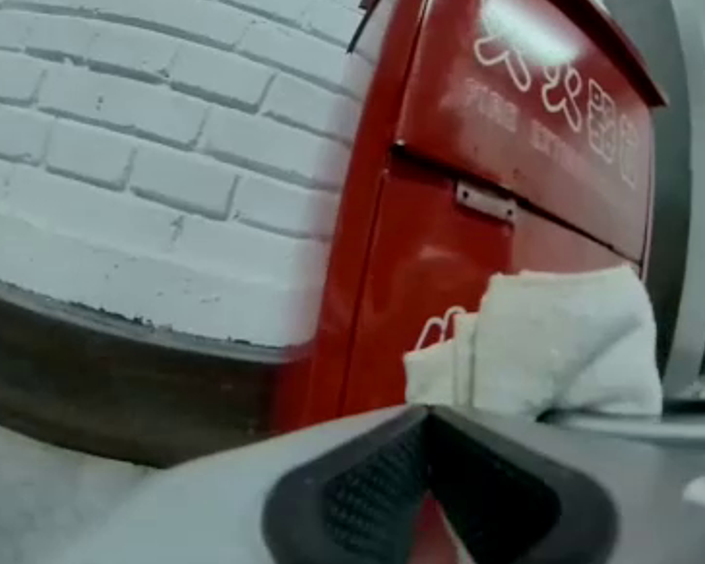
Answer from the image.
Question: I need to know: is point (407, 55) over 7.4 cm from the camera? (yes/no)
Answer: yes

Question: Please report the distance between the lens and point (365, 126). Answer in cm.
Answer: 12.4 cm

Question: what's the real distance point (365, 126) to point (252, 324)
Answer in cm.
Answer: 28.2 cm

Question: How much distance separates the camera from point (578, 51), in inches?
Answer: 6.0 in

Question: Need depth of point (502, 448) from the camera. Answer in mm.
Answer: 71 mm

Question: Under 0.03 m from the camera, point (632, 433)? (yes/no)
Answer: no

